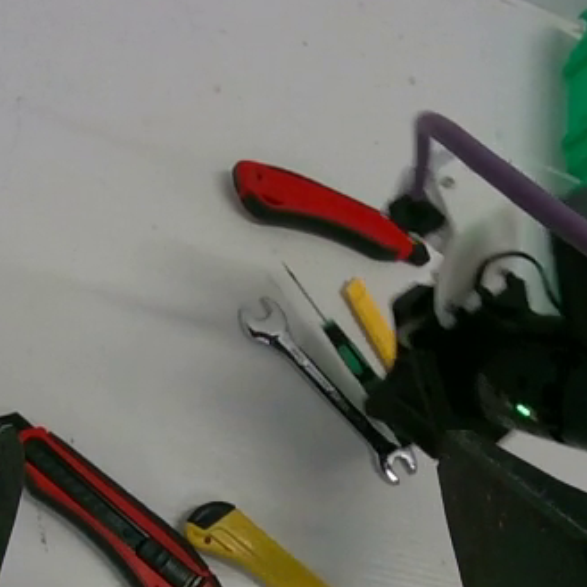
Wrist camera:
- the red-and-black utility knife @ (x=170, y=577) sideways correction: 4.0 centimetres left
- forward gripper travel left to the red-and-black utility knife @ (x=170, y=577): 6.7 centimetres
